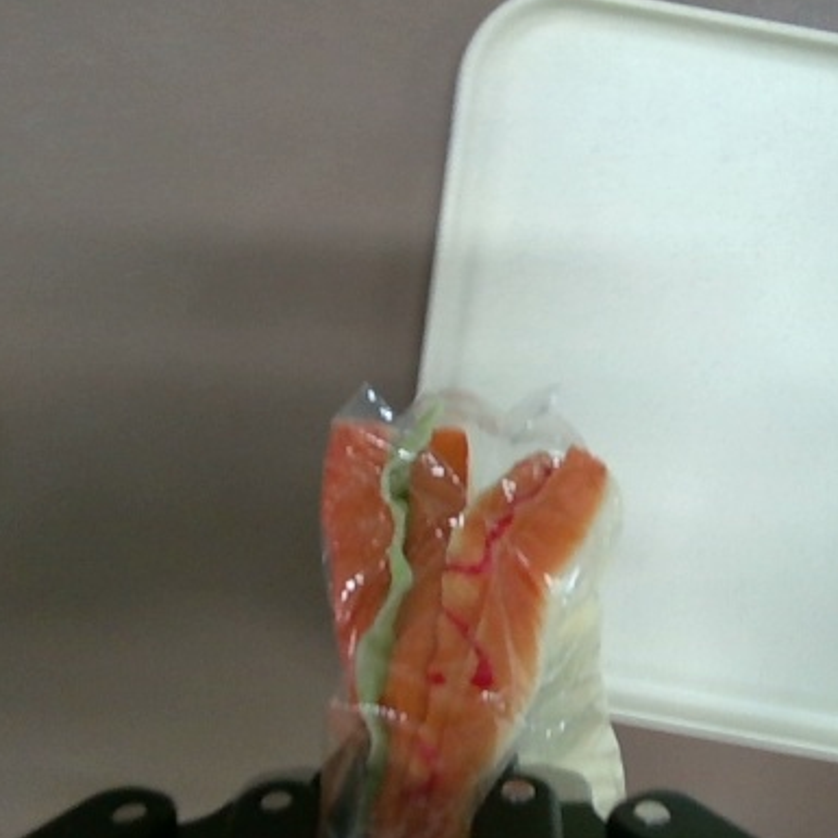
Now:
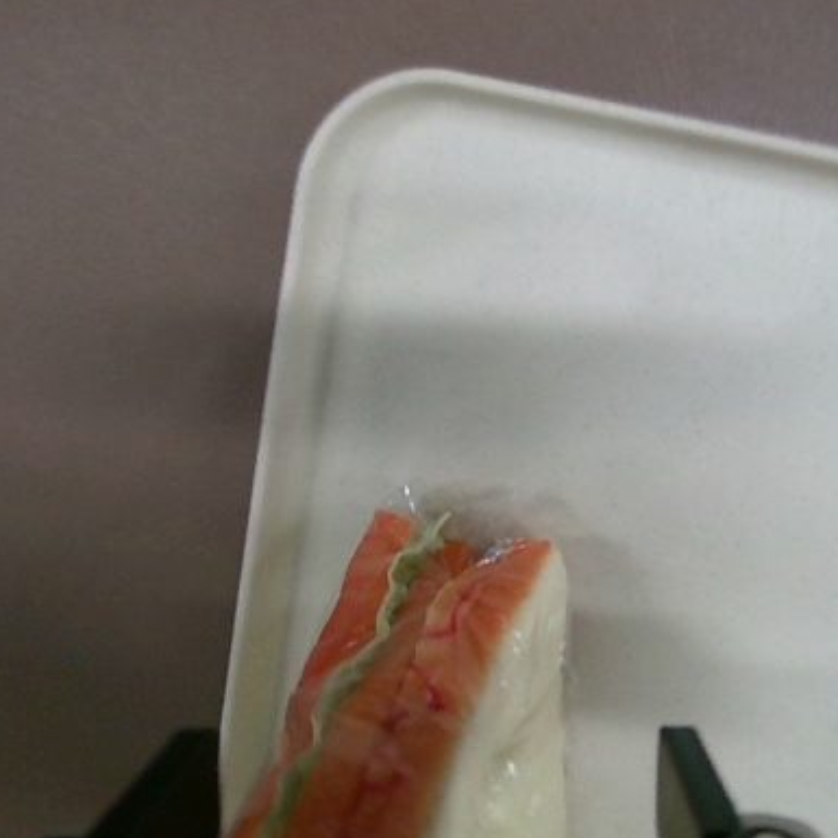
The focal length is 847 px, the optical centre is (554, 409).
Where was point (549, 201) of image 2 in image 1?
[646, 84]
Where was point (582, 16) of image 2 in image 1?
out of view
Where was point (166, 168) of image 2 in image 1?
[349, 68]
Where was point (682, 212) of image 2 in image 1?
[745, 89]
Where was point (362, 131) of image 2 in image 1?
[503, 34]
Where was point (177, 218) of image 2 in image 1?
[359, 107]
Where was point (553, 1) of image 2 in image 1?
out of view
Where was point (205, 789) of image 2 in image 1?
on the gripper
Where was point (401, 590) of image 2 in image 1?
moved
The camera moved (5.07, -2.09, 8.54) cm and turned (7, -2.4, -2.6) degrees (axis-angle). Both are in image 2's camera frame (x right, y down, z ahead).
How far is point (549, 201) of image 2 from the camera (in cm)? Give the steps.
Match in image 1: (646, 84)
Lens distortion: small
Without the rotation = (646, 84) rotated by (-7, 2.4, 2.6) degrees = (690, 202)
Parallax in x = 690 - 549 = 141 px
Pixels from centre = 690 - 554 = 136 px
Depth = (focal length * move right - pixels from centre * move ahead) / parallax = (847 * 5.07 - 136 * 8.54) / 141 = (4294.29 - 1161.44) / 141 = 3132.85 / 141 = 22.2 cm
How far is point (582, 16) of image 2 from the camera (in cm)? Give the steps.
Match in image 1: out of view, so can't triangulate
Estimated depth: about 21.4 cm
